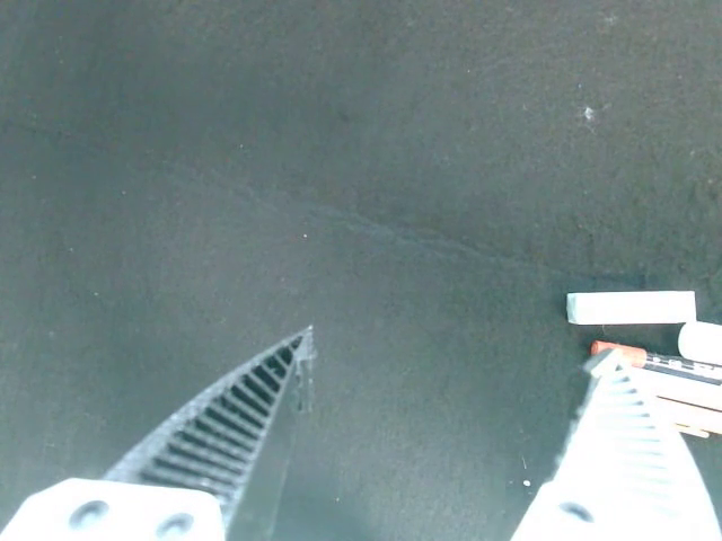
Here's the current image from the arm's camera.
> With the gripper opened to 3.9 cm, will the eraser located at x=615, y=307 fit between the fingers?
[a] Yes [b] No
a
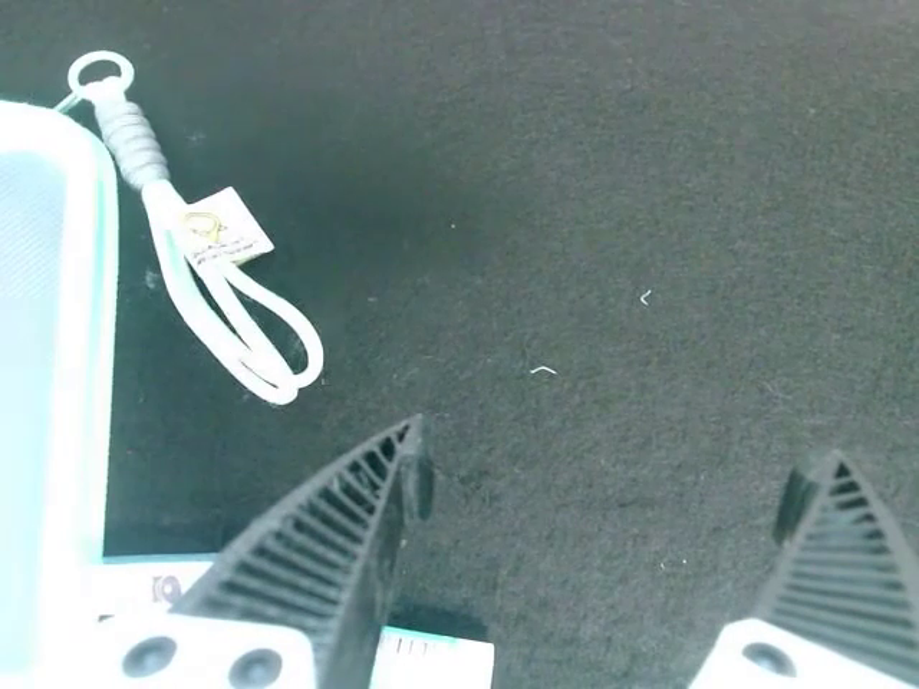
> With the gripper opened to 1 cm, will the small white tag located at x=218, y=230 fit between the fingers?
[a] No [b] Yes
a
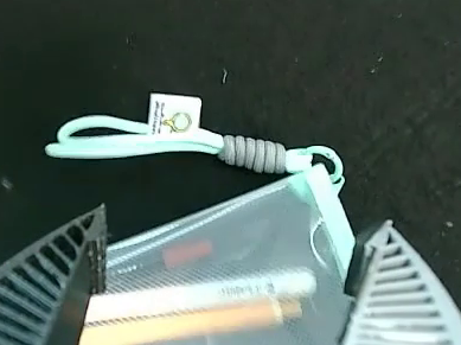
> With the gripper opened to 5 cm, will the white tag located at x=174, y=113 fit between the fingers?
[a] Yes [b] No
a
